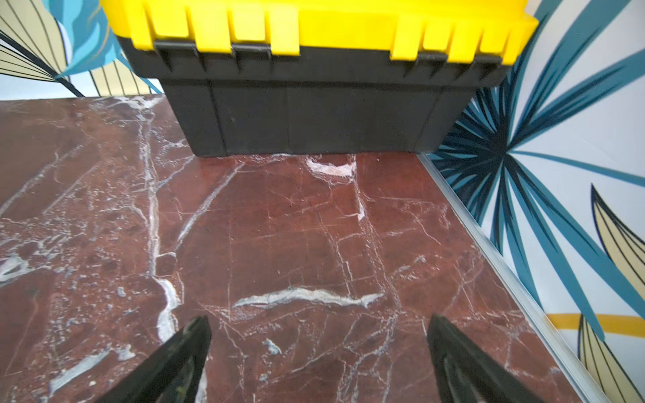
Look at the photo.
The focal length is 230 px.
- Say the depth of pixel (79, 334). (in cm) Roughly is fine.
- It's 17 centimeters away.
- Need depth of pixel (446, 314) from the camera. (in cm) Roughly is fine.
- It's roughly 20 centimeters from the lens.
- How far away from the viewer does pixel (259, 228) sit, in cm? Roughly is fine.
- Depth: 24 centimeters.
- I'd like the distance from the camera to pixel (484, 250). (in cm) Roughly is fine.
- 25 centimeters, roughly.
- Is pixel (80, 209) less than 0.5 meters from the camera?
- Yes.
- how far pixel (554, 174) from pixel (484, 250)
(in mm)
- approx 98 millimeters
